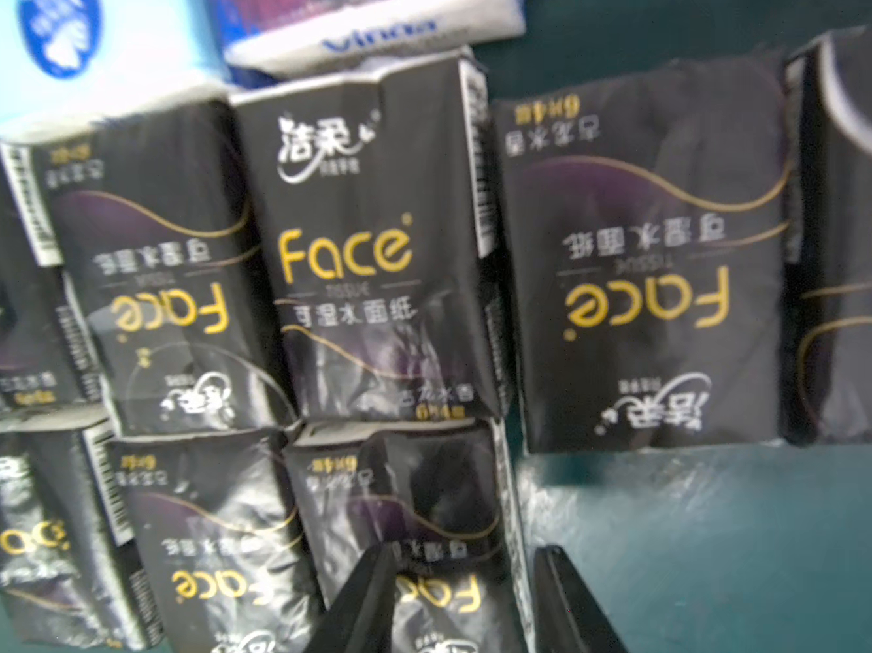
> Not the length, the width: how wide is the black pack seen at [642, 163]?
approximately 0.044 meters
> camera to the black pack seen at [642, 163] distance pls
approximately 0.071 meters
